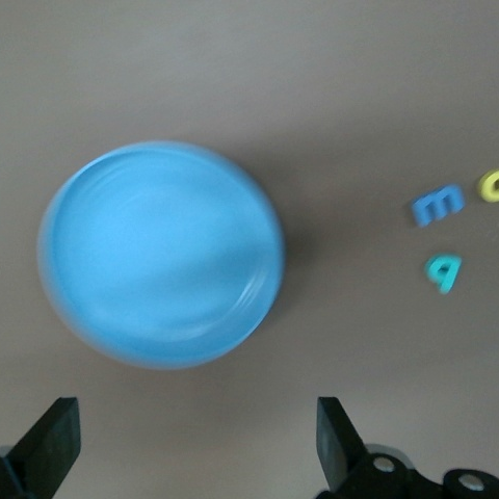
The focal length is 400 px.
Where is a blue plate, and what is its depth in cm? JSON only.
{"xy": [162, 243], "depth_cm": 34.9}
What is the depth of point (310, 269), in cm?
36.2
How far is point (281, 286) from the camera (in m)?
0.368
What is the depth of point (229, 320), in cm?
36.5
